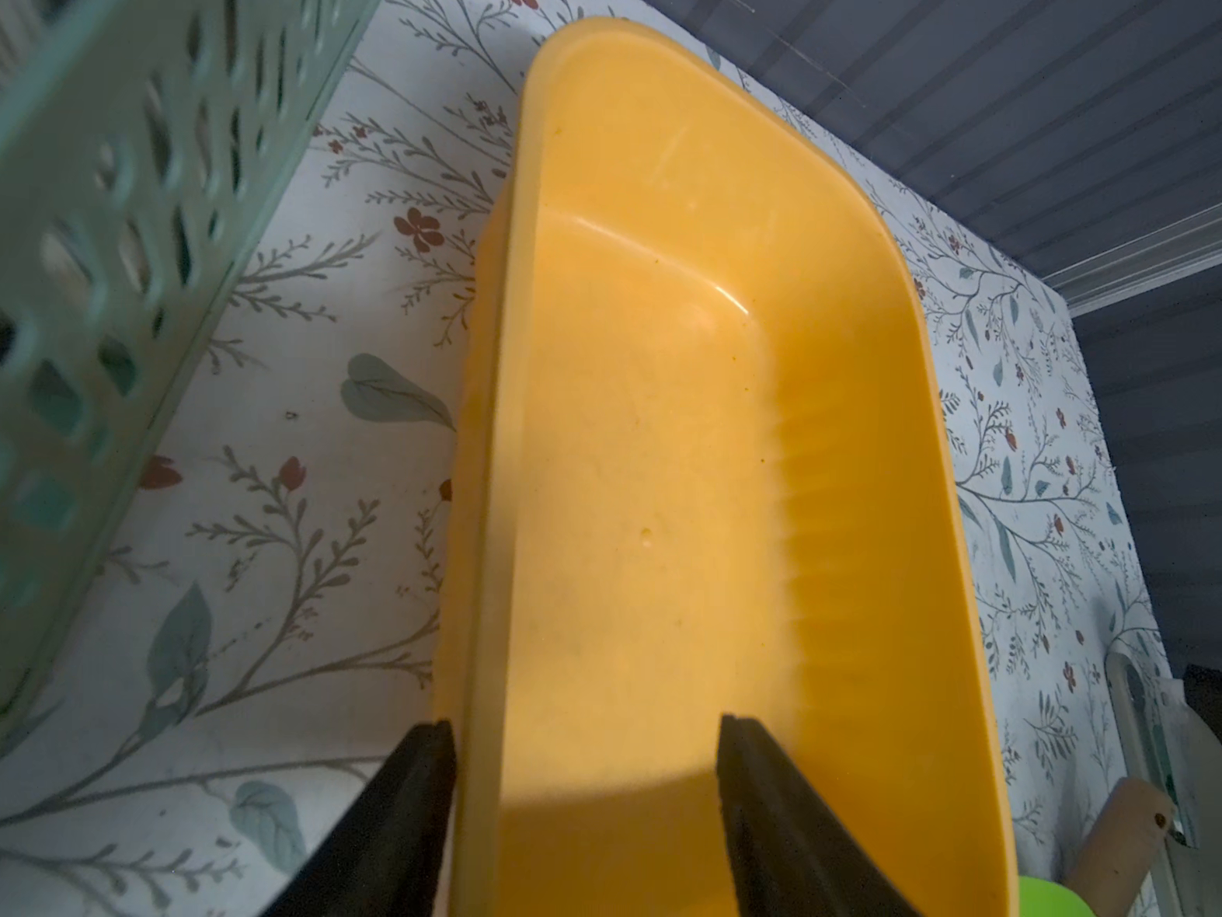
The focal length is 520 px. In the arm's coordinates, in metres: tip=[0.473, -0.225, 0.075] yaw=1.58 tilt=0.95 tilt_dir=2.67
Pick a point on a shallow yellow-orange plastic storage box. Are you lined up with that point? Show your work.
Shallow yellow-orange plastic storage box: at (707, 539)
Where the gripper would land if lowered straight down: (465, 713)
Error right in the image ~ 0.088 m
Error up in the image ~ 0.051 m
Image right, in the arm's axes = (cos(yaw), sin(yaw)) = (cos(1.58), sin(1.58)) = (-0.009, 1.000)
Image up, in the arm's axes = (-sin(yaw), cos(yaw)) = (-1.000, -0.009)
Move = error right * image right + error up * image up = 0.088 * (-0.009, 1.000) + 0.051 * (-1.000, -0.009) = (-0.052, 0.088) m
Target = tip + move = (0.473, -0.225) + (-0.052, 0.088) = (0.421, -0.137) m
Length of the move = sqrt((-0.052)**2 + 0.088**2) = 0.102 m
Lined up (within 0.02 m)? 0.102 >= 0.02, so no
